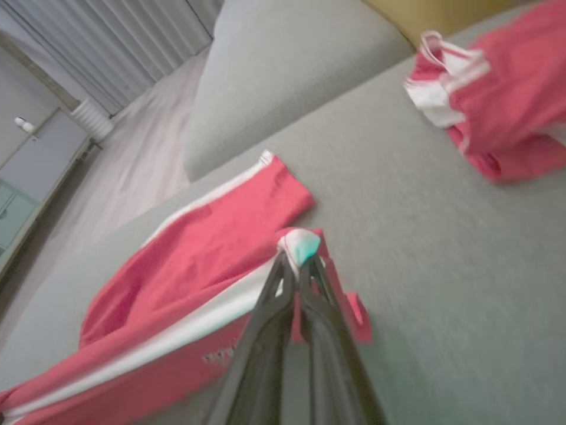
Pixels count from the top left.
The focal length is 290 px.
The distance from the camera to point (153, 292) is 314 mm.
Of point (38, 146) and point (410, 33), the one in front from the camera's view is point (410, 33).
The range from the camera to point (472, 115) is 190 mm.
